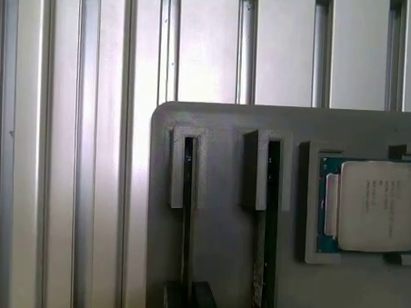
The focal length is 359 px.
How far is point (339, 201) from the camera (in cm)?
16.3
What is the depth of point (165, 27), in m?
0.18
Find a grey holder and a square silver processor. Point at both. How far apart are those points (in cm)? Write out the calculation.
Grey holder: at (225, 262), depth ~ 17.4 cm
Square silver processor: at (376, 205), depth ~ 16.3 cm
Difference across the image ~ 7.3 cm
Depth difference = 17.4 - 16.3 = 1.1 cm
Straight-line distance = sqrt(difference across the image**2 + depth difference**2) = sqrt(7.3**2 + 1.1**2) = 7.4 cm
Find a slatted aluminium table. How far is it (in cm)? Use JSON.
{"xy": [51, 188], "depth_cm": 17.9}
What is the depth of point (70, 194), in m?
0.18
